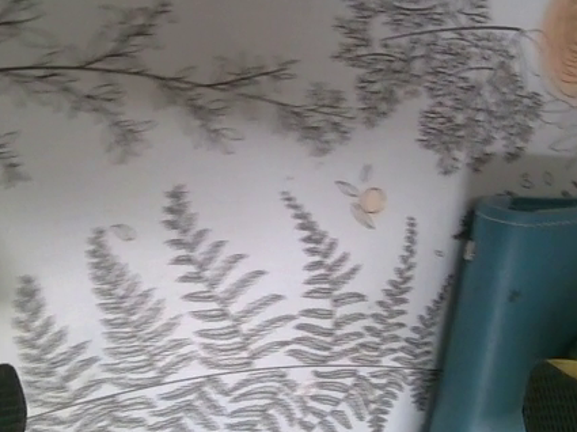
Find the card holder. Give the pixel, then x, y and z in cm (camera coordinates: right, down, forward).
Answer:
(530, 330), at (7.2, 3.4, 16.2)

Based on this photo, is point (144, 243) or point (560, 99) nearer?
point (144, 243)

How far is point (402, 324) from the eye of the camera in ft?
0.55

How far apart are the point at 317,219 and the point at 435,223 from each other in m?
0.04

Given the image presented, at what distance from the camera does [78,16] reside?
0.10 m

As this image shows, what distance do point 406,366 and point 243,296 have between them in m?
0.07

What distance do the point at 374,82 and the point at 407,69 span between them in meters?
0.01

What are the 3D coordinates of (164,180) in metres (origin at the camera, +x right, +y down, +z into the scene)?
(-0.028, -0.008, 0.119)

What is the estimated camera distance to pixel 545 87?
0.549 feet

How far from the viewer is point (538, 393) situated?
92 mm

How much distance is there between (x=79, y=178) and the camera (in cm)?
11.0

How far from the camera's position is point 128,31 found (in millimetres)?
106

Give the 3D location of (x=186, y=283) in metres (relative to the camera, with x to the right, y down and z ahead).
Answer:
(-0.025, 0.016, 0.129)

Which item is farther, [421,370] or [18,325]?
[421,370]

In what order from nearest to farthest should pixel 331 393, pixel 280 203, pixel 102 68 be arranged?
pixel 102 68
pixel 280 203
pixel 331 393

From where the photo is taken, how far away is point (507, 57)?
0.16 m

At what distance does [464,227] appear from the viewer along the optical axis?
0.17m

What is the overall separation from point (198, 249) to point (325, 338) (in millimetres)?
50
